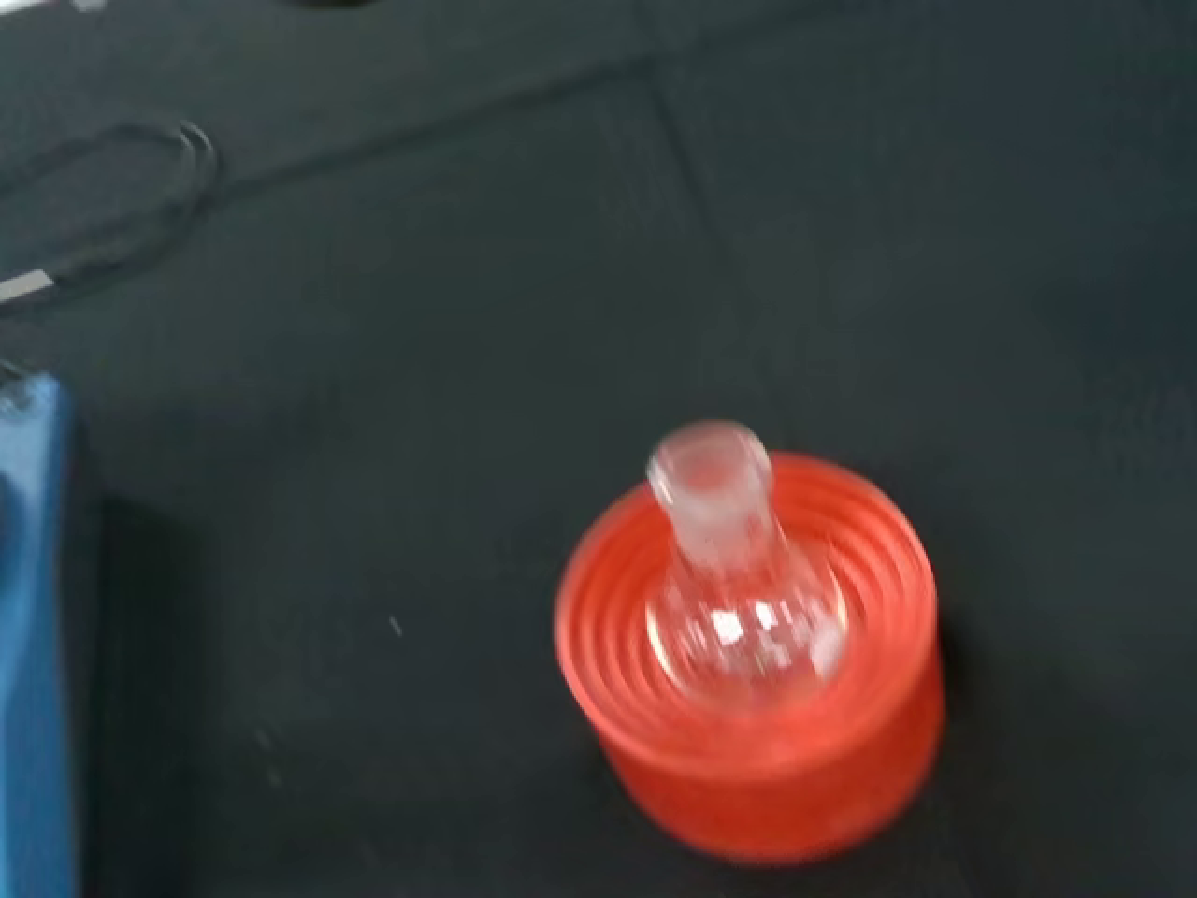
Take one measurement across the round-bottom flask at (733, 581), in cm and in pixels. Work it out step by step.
Physical span ≈ 6.9 cm
Edge pixels: (683, 428), (773, 700)
Span in the image = √((773 − 683)² + (700 − 428)²) = 287 px
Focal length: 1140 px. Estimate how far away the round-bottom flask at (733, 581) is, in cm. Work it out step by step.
Distance from the camera = focal length × physical span / span in the image = 1140 × 6.9 / 287 = 27.4 cm
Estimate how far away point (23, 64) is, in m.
0.731
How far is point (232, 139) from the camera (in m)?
0.602
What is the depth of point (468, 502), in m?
0.395
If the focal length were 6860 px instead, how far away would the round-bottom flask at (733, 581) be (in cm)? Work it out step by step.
Distance from the camera = focal length × physical span / span in the image = 6860 × 6.9 / 287 = 164.9 cm
